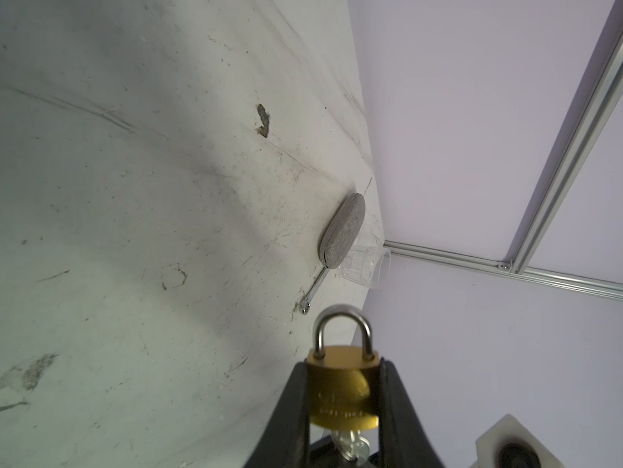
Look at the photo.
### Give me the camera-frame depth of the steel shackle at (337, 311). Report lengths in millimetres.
Close to 99 millimetres.

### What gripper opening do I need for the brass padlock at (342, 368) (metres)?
roughly 0.023 metres

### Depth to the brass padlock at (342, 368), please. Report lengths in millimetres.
Around 85 millimetres.

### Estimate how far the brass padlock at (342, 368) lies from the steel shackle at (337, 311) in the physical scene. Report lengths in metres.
Close to 0.019 metres.

